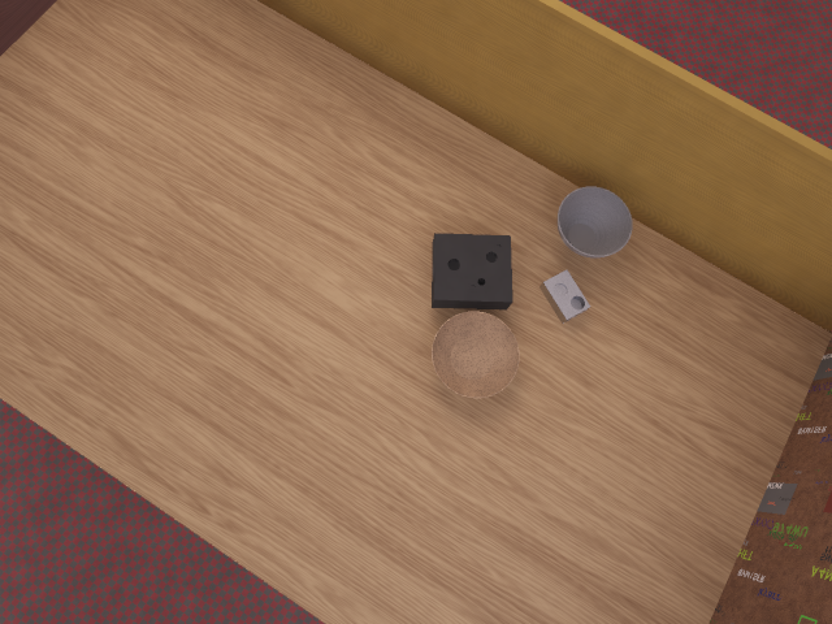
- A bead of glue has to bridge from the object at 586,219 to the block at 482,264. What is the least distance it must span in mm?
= 99
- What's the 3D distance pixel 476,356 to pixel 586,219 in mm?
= 402
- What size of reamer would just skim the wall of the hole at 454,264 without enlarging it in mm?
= 26
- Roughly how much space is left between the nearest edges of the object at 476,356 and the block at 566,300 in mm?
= 121
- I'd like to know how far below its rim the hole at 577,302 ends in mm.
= 21
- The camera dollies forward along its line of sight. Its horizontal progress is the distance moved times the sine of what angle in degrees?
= 15
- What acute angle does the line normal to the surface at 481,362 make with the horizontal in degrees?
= 90
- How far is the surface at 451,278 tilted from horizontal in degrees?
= 0
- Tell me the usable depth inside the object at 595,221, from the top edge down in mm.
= 83
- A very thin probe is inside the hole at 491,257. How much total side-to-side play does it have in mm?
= 24
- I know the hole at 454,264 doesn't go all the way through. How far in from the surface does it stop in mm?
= 14
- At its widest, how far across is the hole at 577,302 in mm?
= 31
